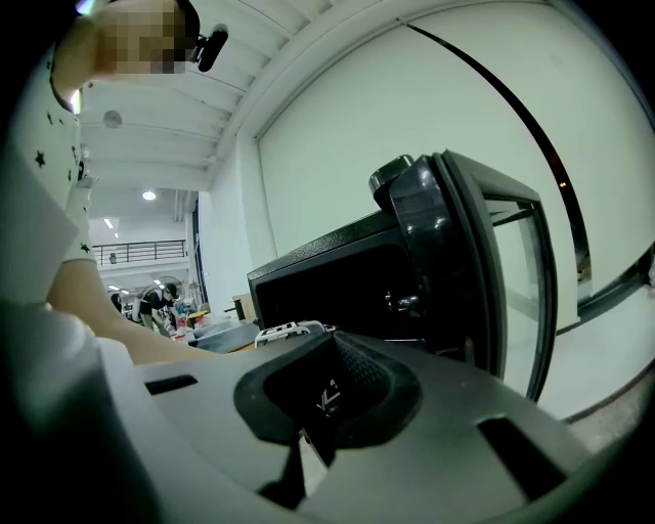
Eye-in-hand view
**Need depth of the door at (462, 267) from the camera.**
2.4 in.

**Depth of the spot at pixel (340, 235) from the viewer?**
6.7 in.

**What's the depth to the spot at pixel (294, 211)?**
42.9 in.

